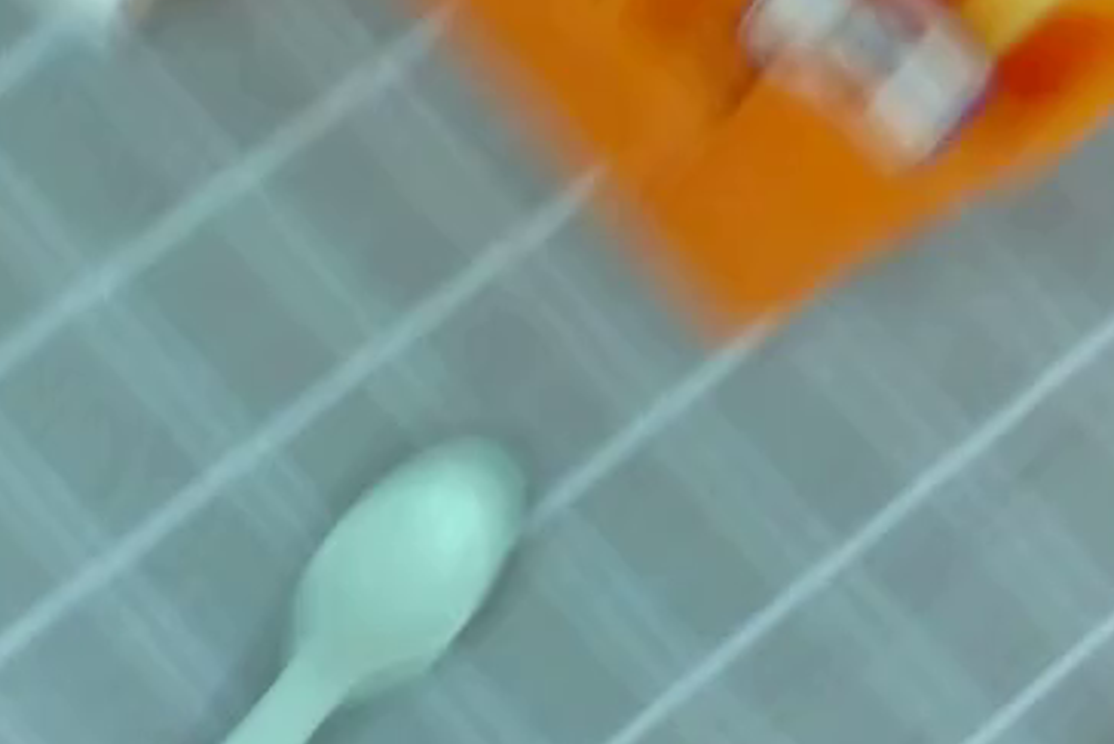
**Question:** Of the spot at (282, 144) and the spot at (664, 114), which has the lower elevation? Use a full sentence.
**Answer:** Of the spot at (282, 144) and the spot at (664, 114), the spot at (282, 144) is lower.

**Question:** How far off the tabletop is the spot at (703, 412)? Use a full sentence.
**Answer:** Relative to the tabletop, the height of the spot at (703, 412) is 0.0 in.

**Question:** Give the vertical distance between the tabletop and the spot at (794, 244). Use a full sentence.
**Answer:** Measured up from the tabletop, the spot at (794, 244) is at 1.6 in.

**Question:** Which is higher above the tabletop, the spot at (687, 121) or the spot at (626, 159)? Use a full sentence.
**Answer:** The one that's higher is the spot at (687, 121).

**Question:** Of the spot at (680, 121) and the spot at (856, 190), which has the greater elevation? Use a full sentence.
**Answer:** The one that's higher is the spot at (856, 190).

